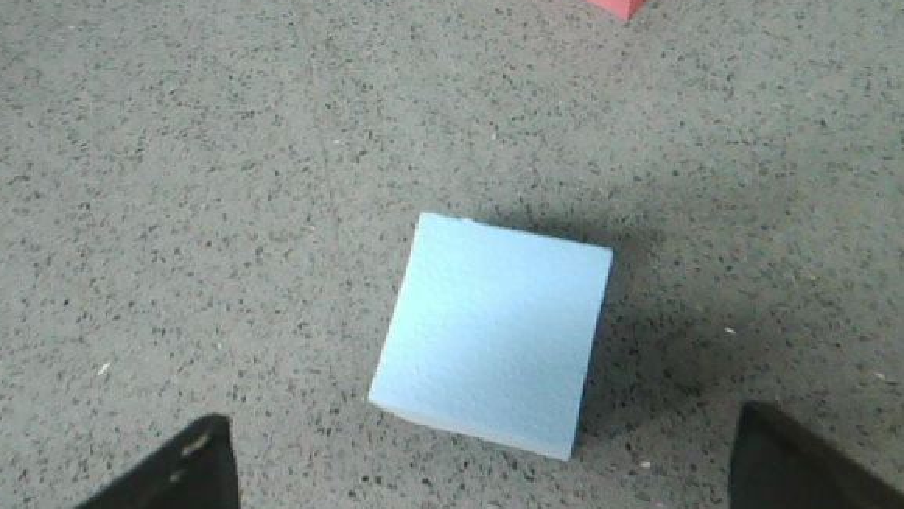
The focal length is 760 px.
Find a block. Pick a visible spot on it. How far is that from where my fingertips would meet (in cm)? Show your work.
Where the fingertips would meet: at (501, 467), depth ~ 11.7 cm
Block: at (484, 357), depth ~ 22.0 cm
Forward = object depth - fingertip depth = 22.0 - 11.7 = 10.3 cm
Right of the fingertips ~ -0.2 cm
Down from the fingertips ~ -0.3 cm
Total distance = sqrt(forward**2 + right**2 + down**2) = sqrt(10.3**2 + (-0.2)**2 + (-0.3)**2) = 10.3 cm
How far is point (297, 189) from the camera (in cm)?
30.7
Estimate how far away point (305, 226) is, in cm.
30.2
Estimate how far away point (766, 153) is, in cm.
29.5
